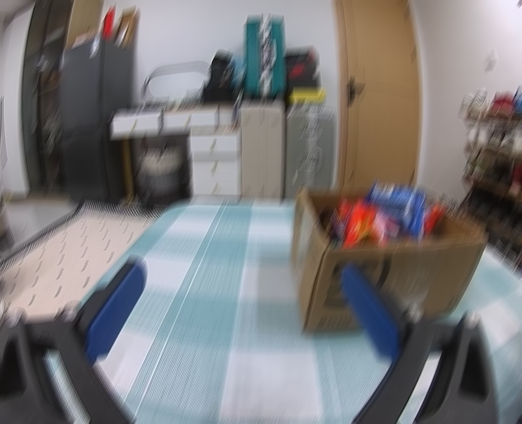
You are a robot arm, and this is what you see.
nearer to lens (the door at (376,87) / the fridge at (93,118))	the fridge
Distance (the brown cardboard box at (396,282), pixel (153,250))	0.33 metres
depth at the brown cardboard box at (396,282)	0.18 metres
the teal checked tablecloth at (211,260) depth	0.33 metres
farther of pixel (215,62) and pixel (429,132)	pixel (429,132)
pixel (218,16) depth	1.57 metres
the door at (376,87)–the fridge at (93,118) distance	2.52 metres
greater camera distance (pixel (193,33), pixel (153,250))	pixel (193,33)
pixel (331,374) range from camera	0.16 metres
